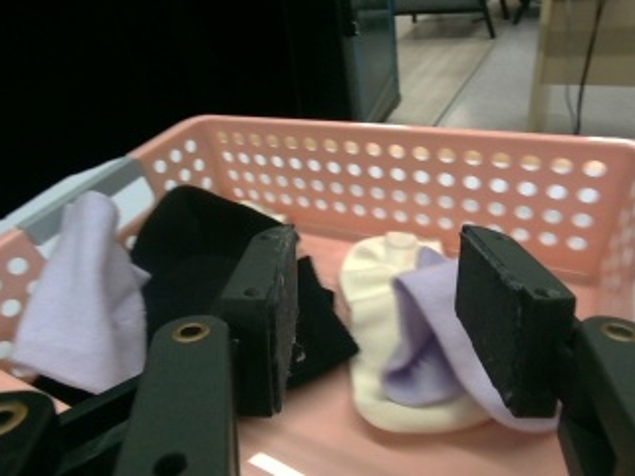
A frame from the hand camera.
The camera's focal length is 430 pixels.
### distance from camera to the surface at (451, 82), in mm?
about 2344 mm

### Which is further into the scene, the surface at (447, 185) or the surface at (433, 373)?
the surface at (447, 185)

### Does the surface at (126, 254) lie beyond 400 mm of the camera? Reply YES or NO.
NO

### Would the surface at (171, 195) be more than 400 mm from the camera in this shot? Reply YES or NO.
NO

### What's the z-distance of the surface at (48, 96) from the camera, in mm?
about 1091 mm

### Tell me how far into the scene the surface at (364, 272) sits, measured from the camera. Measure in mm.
about 261 mm

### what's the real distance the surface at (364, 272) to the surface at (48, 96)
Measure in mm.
about 1138 mm

